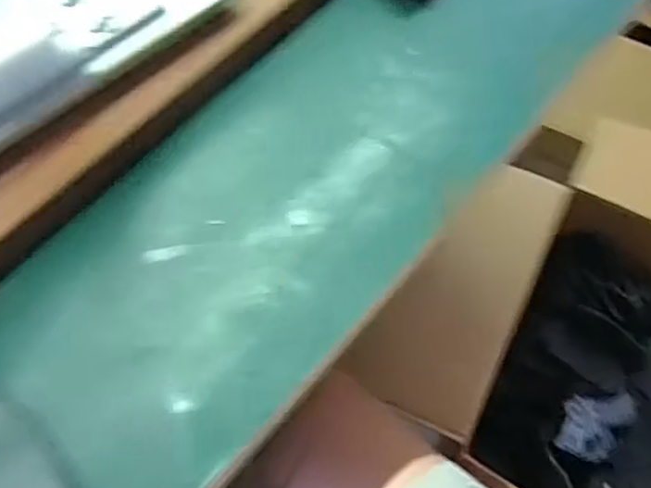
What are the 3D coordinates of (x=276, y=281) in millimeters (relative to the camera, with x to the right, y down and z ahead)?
(-30, 23, 422)

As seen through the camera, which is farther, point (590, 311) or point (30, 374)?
point (590, 311)

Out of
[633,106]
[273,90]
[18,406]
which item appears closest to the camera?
[18,406]

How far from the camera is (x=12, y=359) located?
0.397 m

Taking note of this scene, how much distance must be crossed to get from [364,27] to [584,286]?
0.498 meters

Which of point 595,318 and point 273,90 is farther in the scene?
point 595,318

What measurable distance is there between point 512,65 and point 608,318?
46.8 centimetres

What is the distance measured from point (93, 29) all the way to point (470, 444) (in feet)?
1.729

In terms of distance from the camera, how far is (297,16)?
1.618ft

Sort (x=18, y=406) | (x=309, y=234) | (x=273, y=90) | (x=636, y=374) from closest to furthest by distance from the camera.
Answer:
(x=18, y=406) → (x=309, y=234) → (x=273, y=90) → (x=636, y=374)

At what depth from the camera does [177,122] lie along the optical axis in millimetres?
467

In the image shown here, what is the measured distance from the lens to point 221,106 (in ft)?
1.567

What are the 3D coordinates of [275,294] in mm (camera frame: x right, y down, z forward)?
(-30, 30, 418)

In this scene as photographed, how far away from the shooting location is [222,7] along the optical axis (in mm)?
465

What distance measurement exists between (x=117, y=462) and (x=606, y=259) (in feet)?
2.218

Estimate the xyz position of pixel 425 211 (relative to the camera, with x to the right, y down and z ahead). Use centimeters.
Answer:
(6.5, -2.1, 44.0)

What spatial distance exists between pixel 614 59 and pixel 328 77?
786mm

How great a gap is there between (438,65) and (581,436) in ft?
1.579

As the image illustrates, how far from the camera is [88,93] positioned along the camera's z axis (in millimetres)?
434

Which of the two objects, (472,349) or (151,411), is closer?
(151,411)

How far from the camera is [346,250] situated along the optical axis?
1.410 ft

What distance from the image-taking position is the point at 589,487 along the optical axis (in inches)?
29.40

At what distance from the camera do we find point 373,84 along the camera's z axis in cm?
49.0
